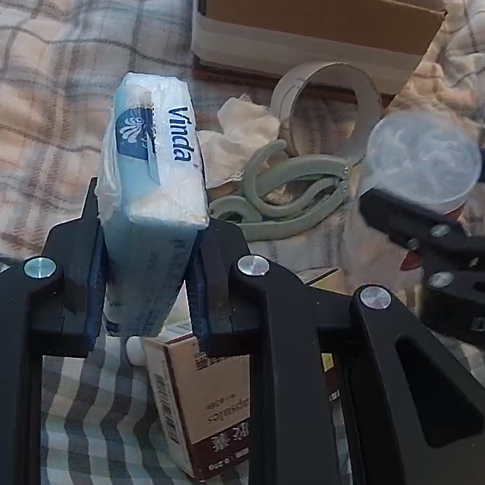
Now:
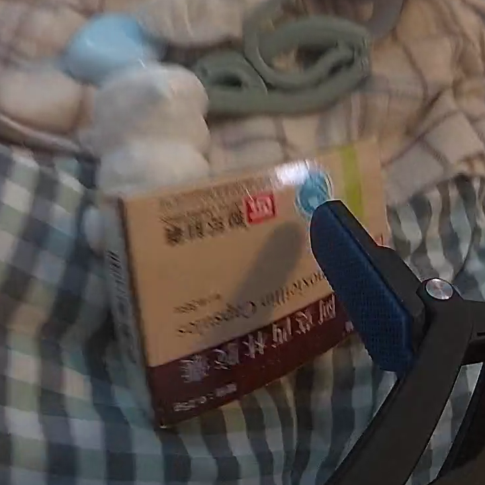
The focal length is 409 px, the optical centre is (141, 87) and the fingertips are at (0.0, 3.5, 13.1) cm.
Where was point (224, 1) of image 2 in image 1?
[227, 151]
